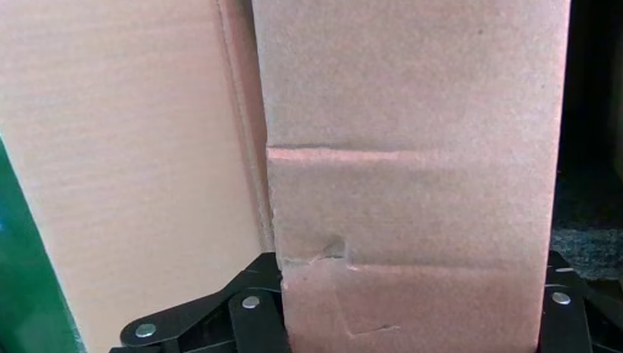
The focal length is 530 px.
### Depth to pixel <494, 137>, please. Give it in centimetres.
From the lens, pixel <494, 137> is about 9.5 cm away.

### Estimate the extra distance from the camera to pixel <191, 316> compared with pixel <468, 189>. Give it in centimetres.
Taking pixel <468, 189> as the reference, pixel <191, 316> is farther away by 2.5 cm.

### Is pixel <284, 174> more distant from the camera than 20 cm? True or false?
False

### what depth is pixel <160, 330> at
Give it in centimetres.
Pixel <160, 330> sits 11.8 cm from the camera.

